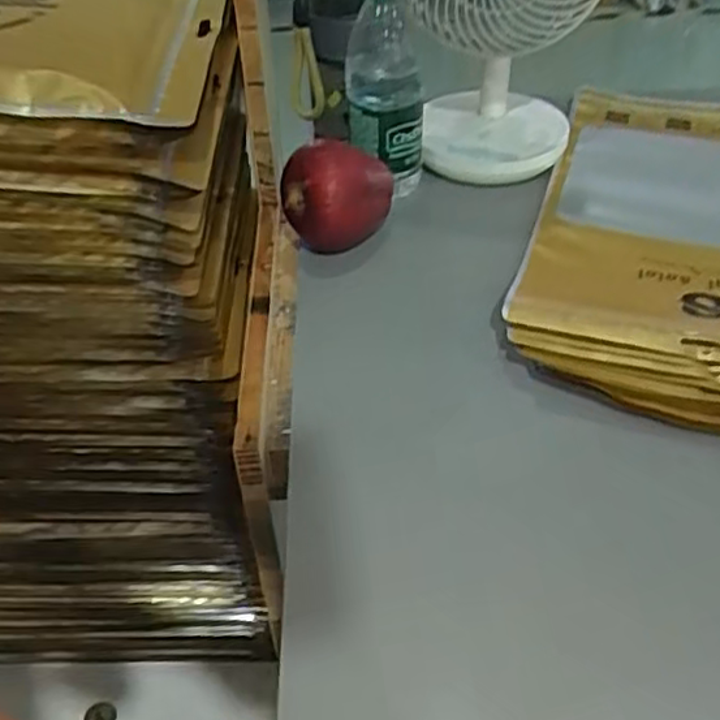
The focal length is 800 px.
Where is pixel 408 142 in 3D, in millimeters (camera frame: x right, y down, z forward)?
(38, -172, 636)

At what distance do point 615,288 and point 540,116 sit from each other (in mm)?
233

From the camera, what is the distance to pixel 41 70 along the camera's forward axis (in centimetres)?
41.1

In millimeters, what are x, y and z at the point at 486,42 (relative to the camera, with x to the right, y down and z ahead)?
(99, -249, 632)

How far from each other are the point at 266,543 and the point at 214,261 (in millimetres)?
183

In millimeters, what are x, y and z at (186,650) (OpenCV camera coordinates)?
(-163, 274, 752)

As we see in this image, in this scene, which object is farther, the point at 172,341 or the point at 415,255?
the point at 415,255

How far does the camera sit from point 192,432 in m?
0.55

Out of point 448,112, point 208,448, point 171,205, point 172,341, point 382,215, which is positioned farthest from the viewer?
point 448,112

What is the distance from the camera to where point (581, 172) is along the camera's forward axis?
0.67 metres

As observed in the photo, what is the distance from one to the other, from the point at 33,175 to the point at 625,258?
0.40 m

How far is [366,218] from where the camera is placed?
60.9 cm

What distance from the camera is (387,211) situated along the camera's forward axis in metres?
0.63

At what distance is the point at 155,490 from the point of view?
1.938ft

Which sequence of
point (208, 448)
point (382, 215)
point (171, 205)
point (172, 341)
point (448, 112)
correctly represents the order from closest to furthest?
1. point (171, 205)
2. point (172, 341)
3. point (208, 448)
4. point (382, 215)
5. point (448, 112)

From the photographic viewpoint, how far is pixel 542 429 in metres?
0.49

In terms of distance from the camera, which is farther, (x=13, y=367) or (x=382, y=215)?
(x=382, y=215)

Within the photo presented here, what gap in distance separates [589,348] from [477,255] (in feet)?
0.44

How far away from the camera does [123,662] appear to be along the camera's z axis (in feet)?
2.48

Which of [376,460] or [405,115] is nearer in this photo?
[376,460]

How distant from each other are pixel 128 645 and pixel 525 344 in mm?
485

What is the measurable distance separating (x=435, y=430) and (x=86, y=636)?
422mm

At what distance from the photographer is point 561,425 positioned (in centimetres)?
48.7
